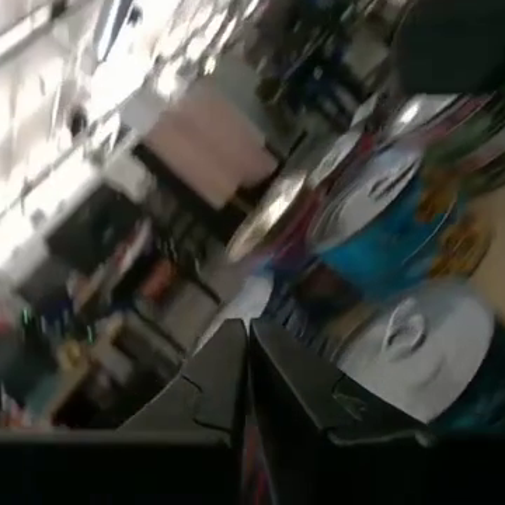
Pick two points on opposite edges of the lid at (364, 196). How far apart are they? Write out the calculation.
Actual span ~ 7.7 cm
Edges: (317, 244), (411, 150)
Span in the image = sqrt((411 - 317)**2 + (244 - 150)**2) = 133 px
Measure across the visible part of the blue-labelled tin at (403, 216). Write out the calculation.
Actual span ~ 7.4 cm
Edges: (344, 276), (441, 179)
Span in the image = sqrt((441 - 344)**2 + (276 - 179)**2) = 137 px
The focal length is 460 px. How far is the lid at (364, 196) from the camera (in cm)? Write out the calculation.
Depth = focal length * actual span / span in the image = 460 * 7.7 / 133 = 26.6 cm
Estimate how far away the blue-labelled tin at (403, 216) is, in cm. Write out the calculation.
Depth = focal length * actual span / span in the image = 460 * 7.4 / 137 = 24.8 cm
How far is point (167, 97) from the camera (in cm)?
445.7
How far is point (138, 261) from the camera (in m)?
3.337
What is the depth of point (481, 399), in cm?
16.2
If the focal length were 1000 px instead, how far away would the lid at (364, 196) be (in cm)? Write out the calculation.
Depth = focal length * actual span / span in the image = 1000 * 7.7 / 133 = 57.9 cm
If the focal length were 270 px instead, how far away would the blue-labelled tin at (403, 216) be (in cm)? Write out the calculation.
Depth = focal length * actual span / span in the image = 270 * 7.4 / 137 = 14.6 cm
